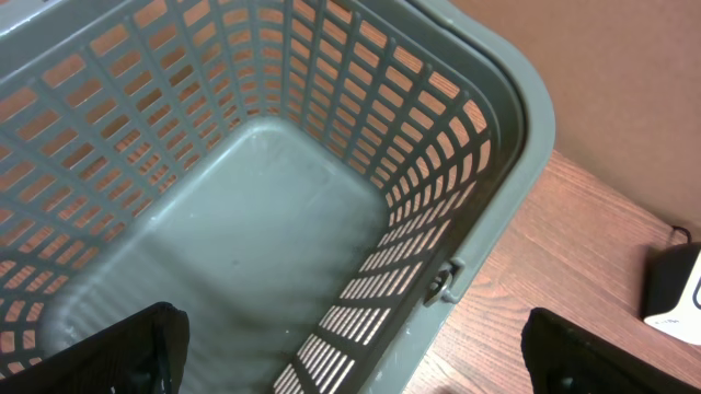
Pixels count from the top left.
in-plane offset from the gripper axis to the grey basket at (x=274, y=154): 101 mm left and 82 mm down
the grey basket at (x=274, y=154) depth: 465 mm
